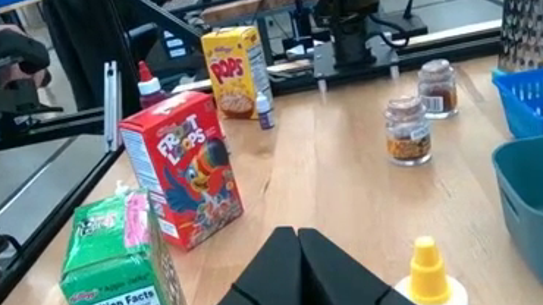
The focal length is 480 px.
* **closest between pixel 401,159 and pixel 511,151:** pixel 511,151
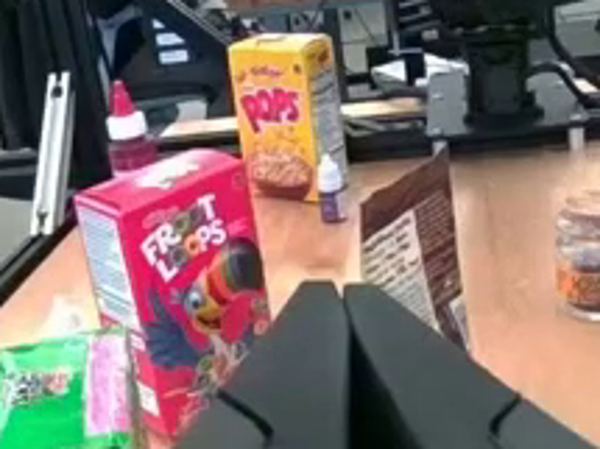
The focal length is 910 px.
* **closest between pixel 300,9 and pixel 311,157:** pixel 311,157
